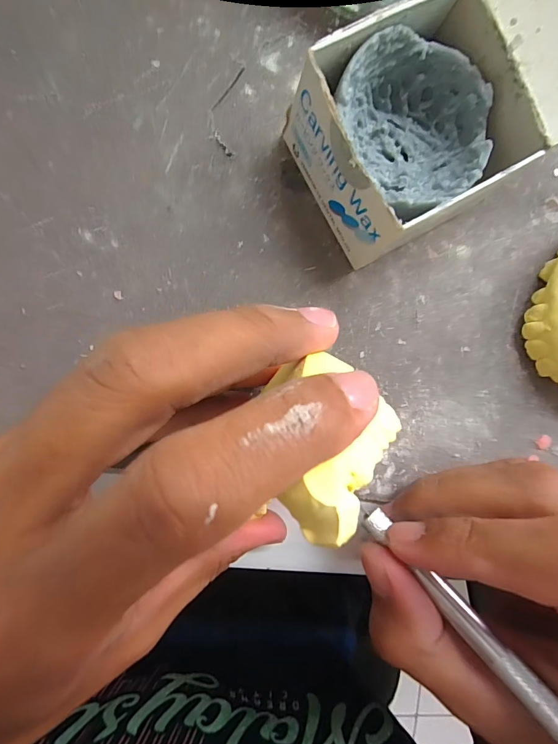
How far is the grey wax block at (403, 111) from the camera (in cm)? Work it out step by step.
Edge pixels: (367, 38), (469, 190)
Physical size ≈ 6.0 cm
Apparent size = sqrt((469 - 367)^2 + (190 - 38)^2) = 183 px
Focal length ≈ 380 px
Depth = focal length * physical size / apparent size = 380 * 6.0 / 183 = 12.5 cm
